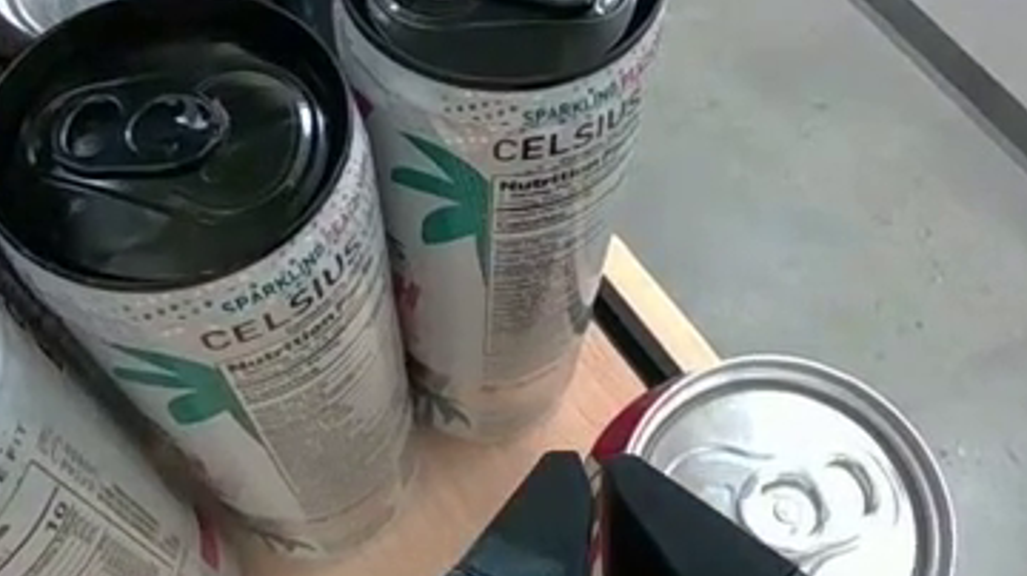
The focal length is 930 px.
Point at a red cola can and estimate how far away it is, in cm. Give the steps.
Pixel: (765, 432)
Endpoints: (664, 385), (954, 550)
Apparent size = √((954 - 664)² + (550 - 385)²) = 334 px
True size ≈ 5.2 cm
Depth = focal length × true size / apparent size = 930 × 5.2 / 334 = 14.5 cm
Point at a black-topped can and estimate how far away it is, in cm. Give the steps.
Pixel: (175, 183)
Endpoints: (109, 374), (367, 144)
Apparent size = √((367 - 109)² + (374 - 144)²) = 346 px
True size ≈ 5.4 cm
Depth = focal length × true size / apparent size = 930 × 5.4 / 346 = 14.5 cm
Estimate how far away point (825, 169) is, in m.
1.411
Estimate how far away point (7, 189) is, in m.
0.131
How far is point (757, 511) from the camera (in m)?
0.147
